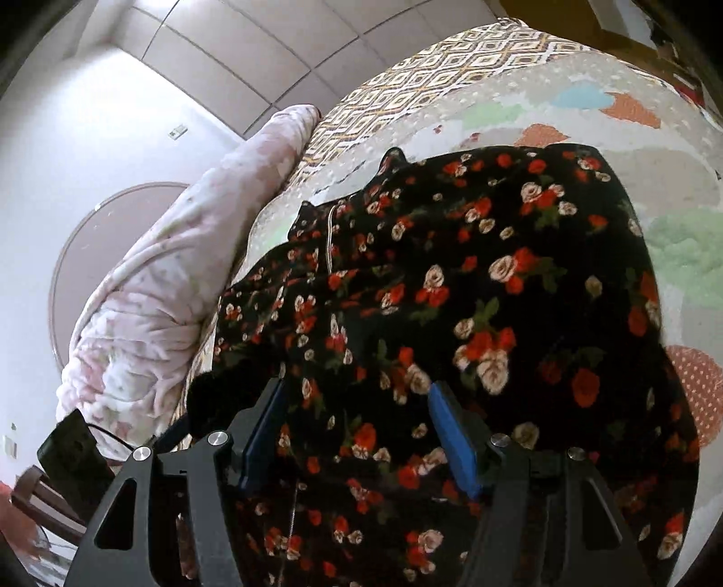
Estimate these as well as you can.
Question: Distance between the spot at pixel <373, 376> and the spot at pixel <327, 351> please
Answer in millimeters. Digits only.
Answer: 47

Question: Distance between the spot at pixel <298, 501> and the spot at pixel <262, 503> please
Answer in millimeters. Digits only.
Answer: 52

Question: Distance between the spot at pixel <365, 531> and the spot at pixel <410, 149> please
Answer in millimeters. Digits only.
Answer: 433

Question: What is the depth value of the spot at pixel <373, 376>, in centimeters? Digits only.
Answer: 16.2

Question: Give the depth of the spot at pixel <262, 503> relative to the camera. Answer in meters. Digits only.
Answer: 0.198

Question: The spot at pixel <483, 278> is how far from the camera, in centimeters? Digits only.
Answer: 13.3

